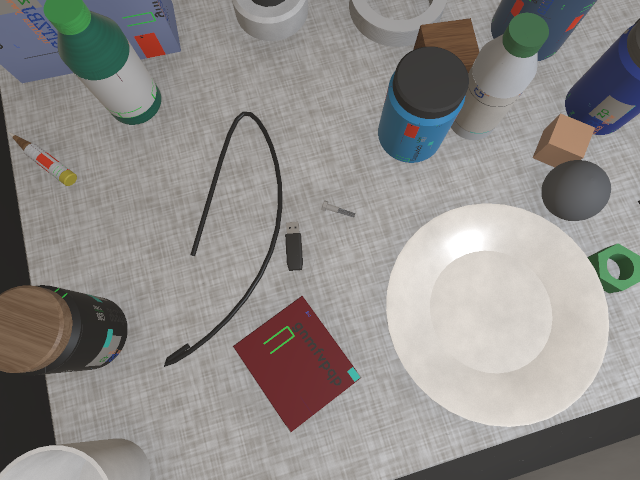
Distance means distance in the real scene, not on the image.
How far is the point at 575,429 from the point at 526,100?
2.886ft

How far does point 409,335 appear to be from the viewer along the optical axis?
1.337 feet

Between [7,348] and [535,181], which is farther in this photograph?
[535,181]

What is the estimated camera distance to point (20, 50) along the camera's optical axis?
1.449 feet

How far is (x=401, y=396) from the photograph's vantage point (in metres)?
0.409

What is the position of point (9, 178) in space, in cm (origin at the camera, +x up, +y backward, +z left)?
(11.5, -84.4, 58.0)

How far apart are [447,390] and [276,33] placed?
39.4cm

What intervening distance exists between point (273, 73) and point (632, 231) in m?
0.397

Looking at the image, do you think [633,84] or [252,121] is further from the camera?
[252,121]

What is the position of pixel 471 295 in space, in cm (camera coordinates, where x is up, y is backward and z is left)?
(-5.2, -42.5, -14.2)

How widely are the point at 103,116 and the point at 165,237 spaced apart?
0.152 meters

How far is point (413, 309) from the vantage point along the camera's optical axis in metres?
0.416

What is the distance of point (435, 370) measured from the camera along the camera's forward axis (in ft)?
1.318

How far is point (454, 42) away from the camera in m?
0.436

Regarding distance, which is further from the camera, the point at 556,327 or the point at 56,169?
the point at 56,169

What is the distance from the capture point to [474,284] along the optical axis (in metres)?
0.427

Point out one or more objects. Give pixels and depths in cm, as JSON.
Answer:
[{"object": "block", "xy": [563, 141], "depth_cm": 42.8}, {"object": "box", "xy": [296, 363], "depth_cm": 38.7}]

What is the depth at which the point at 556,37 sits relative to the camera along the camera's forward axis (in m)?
0.443
